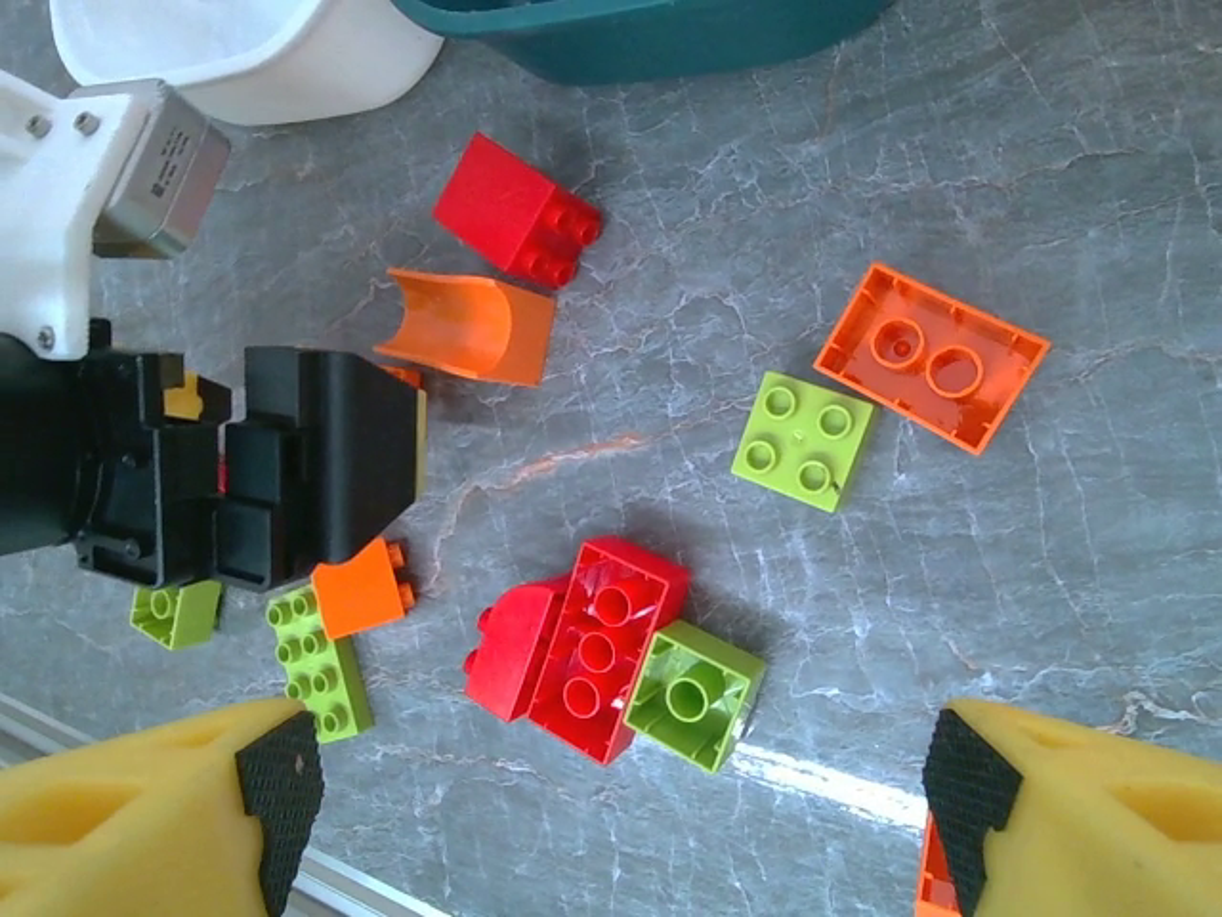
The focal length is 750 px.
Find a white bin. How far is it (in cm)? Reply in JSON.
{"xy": [256, 62], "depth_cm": 23.6}
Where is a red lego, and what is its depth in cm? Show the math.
Position in the image: (531, 228)
Edge pixels: (452, 175), (578, 259)
Size in the image = sqrt((578 - 452)^2 + (259 - 175)^2) = 151 px
Physical size: about 4.9 cm
Distance from the camera = focal length * physical size / size in the image = 750 * 4.9 / 151 = 24.3 cm
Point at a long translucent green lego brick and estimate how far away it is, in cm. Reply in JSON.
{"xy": [319, 667], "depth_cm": 30.3}
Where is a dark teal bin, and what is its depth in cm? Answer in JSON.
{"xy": [575, 42], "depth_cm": 20.3}
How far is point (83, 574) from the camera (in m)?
0.393
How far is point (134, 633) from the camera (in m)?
0.373
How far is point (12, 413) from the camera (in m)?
0.167
